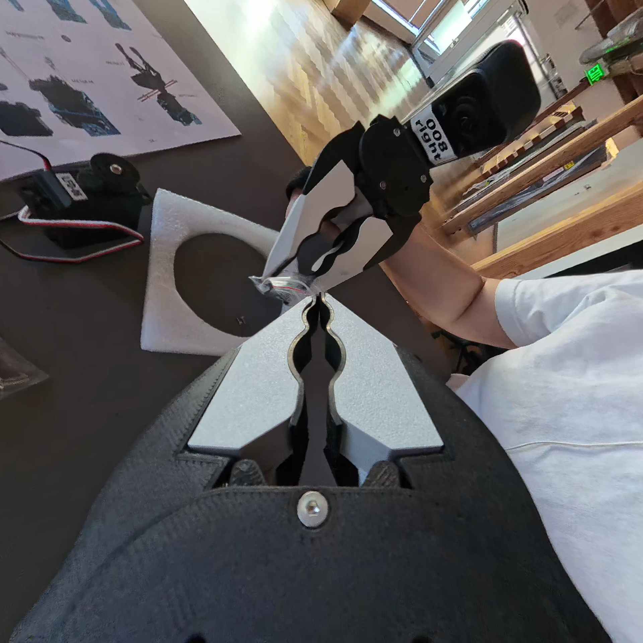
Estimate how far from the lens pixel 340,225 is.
I'd estimate 23.9 centimeters.

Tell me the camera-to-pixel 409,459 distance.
Around 6.2 centimeters.

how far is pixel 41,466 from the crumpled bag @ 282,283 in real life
My estimate is 14.7 centimeters.

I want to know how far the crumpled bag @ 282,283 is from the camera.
It's about 18.1 centimeters away.

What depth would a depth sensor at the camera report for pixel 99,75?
Close to 20.7 centimeters.

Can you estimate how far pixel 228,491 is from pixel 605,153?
Looks like 618.9 centimeters.

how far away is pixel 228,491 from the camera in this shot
Depth: 5.3 centimeters.

